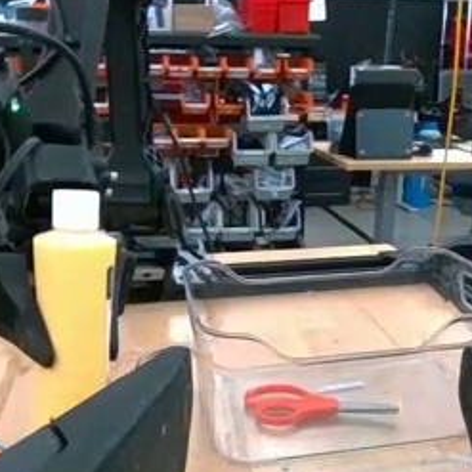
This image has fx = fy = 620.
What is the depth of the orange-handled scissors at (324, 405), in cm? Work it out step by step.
Actual size ≈ 12.2 cm
Opposite edges: (245, 405), (390, 405)
Size in the image = 390 - 245 = 145 px
Distance from the camera = focal length × actual size / size in the image = 620 × 12.2 / 145 = 52.2 cm
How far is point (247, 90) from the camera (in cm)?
225.0
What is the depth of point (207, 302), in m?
0.743
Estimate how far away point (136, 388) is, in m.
0.086
